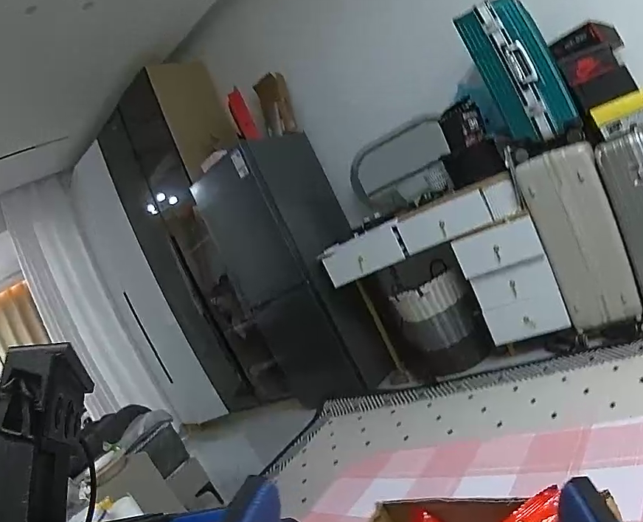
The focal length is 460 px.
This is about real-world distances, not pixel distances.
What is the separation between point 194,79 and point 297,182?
48.14 inches

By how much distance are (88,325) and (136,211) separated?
1054 mm

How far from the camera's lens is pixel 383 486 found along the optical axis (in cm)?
54.4

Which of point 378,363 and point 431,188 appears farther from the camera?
point 378,363

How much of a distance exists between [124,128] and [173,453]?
2205 millimetres

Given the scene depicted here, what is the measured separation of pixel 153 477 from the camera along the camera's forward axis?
129.1 cm

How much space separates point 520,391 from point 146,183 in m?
2.606

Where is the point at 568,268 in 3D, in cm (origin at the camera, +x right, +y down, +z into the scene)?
(91.6, -0.7, 152.7)

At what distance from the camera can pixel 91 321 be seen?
3.380 meters

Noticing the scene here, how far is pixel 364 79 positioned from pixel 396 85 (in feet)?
0.620

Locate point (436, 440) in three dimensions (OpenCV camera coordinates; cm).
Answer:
(39.6, 62.3, 145.5)

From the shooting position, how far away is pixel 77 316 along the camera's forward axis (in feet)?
10.853

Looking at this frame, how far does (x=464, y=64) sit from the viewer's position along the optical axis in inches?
79.04

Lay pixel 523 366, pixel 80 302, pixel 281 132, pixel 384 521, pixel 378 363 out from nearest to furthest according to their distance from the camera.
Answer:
pixel 384 521 → pixel 523 366 → pixel 378 363 → pixel 281 132 → pixel 80 302

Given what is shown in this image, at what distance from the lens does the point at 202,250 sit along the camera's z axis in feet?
9.171

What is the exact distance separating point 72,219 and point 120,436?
8.097ft

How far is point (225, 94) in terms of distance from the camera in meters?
2.905

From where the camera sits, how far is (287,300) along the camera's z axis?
2.353 m

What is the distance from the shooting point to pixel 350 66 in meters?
2.350

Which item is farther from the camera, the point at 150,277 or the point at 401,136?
the point at 150,277

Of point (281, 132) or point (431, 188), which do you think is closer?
point (431, 188)

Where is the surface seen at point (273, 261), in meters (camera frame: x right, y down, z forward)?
(-0.243, -0.003, 2.327)

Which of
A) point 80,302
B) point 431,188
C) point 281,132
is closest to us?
point 431,188
